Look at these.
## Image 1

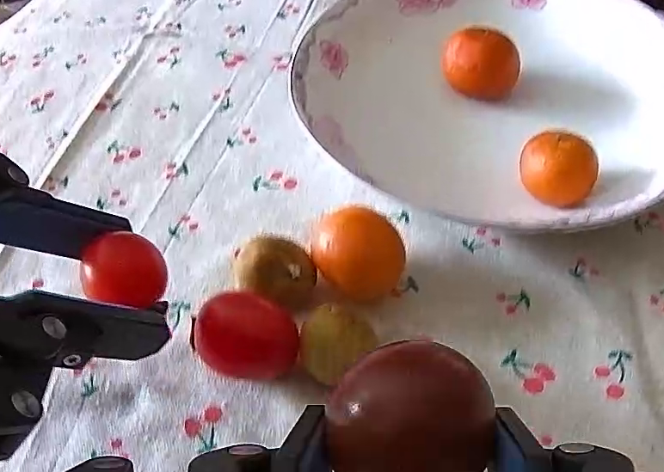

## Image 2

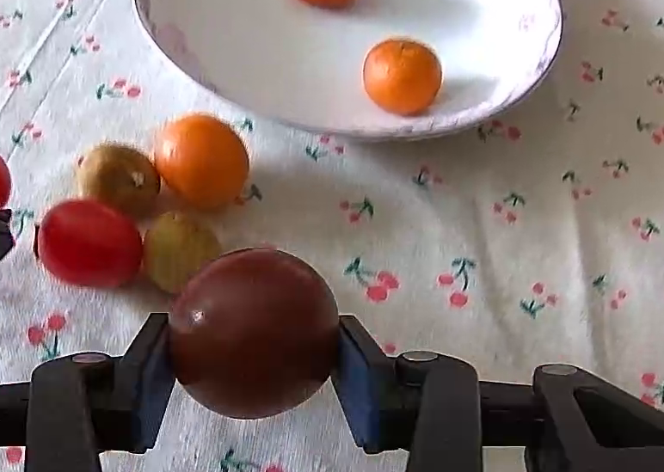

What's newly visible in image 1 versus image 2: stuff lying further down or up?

up

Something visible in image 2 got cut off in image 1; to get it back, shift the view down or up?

down

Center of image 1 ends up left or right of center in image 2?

left

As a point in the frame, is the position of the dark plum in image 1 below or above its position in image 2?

below

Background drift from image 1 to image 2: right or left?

left

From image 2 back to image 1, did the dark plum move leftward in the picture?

no

